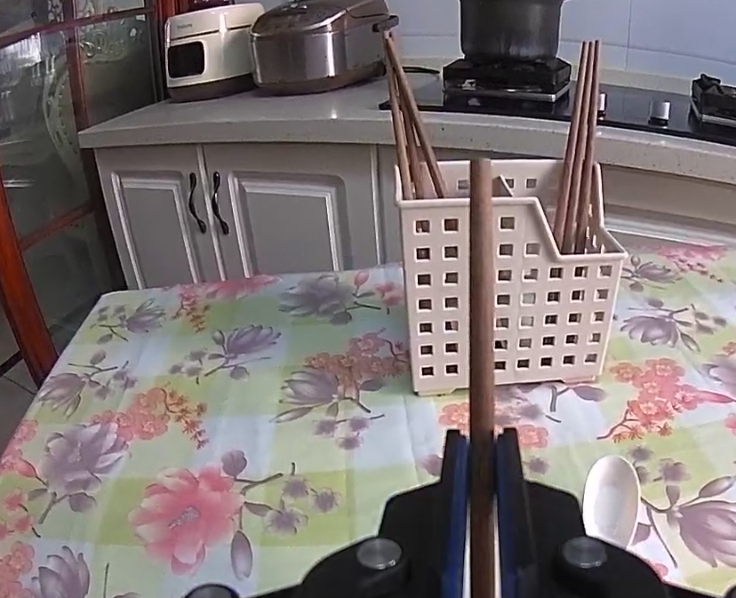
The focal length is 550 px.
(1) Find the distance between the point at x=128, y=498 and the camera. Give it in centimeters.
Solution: approx. 32.2 cm
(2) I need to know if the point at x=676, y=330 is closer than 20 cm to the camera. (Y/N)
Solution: N
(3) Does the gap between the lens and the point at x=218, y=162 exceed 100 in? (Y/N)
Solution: N
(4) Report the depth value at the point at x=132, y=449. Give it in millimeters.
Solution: approx. 365 mm
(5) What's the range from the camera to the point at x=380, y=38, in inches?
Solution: approx. 44.6 in
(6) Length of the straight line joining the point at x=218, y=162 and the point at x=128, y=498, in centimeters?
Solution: approx. 79.8 cm
